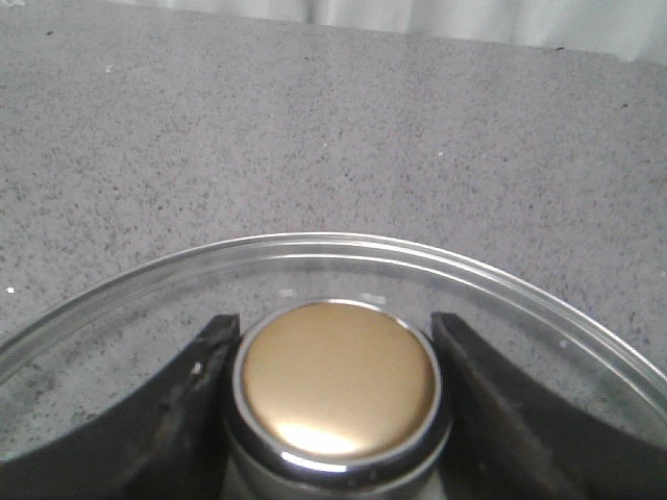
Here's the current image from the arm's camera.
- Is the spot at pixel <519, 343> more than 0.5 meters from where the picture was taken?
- no
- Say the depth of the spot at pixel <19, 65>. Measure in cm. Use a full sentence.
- The distance between the lens and the spot at pixel <19, 65> is 39.9 centimeters.
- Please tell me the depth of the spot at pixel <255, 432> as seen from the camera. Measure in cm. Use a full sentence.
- Along the camera's viewing axis, the spot at pixel <255, 432> is 8.2 centimeters out.
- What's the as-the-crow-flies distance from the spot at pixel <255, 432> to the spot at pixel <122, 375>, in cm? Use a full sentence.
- The 3D distance between the spot at pixel <255, 432> and the spot at pixel <122, 375> comes to 13.7 centimeters.
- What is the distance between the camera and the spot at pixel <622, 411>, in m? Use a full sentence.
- The spot at pixel <622, 411> is at a depth of 0.195 meters.
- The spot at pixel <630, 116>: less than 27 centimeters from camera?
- no
